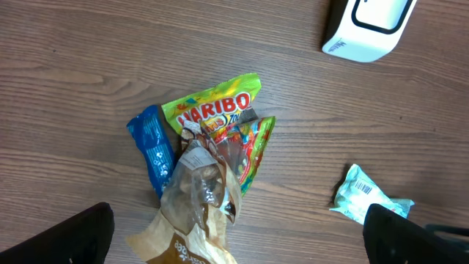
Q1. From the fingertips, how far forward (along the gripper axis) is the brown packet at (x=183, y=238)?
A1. Around 11.9 cm

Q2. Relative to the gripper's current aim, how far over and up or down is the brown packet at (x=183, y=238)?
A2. Left by 5.9 cm, down by 15.6 cm

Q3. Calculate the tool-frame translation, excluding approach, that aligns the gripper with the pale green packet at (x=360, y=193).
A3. Right by 19.3 cm, down by 17.2 cm

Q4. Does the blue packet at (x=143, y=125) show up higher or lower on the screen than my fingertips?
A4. Higher

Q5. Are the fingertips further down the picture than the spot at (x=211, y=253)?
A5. No

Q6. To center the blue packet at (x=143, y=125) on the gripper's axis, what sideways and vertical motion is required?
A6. Left by 11.6 cm, down by 5.3 cm

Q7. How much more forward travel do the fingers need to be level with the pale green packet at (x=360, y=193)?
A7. Around 21.5 cm

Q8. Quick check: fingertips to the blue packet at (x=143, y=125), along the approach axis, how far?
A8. Around 20.4 cm

